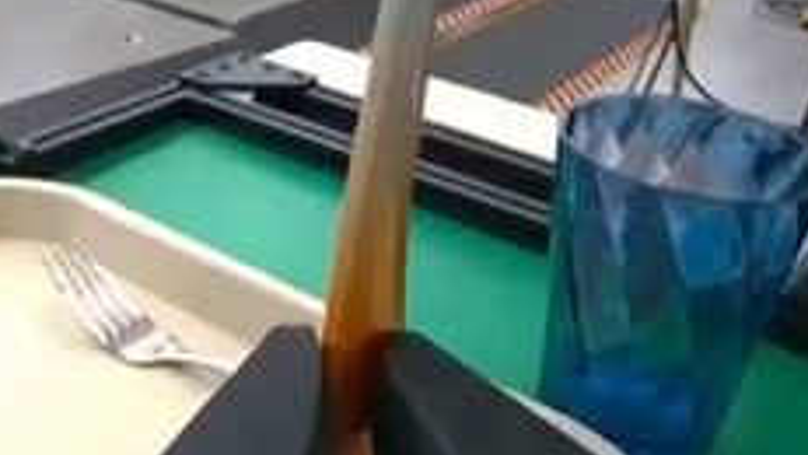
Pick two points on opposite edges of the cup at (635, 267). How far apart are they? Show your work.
Physical span ≈ 7.6 cm
Opposite edges: (554, 235), (768, 321)
Apparent span = √((768 - 554)² + (321 - 235)²) = 231 px
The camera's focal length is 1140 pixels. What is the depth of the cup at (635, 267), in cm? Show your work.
Distance = focal length · physical span / apparent span = 1140 · 7.6 / 231 = 37.5 cm
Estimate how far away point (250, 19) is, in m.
3.652
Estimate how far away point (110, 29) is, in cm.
351.6
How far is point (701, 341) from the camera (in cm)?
38.2
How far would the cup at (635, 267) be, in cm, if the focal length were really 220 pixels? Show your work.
Distance = focal length · physical span / apparent span = 220 · 7.6 / 231 = 7.2 cm
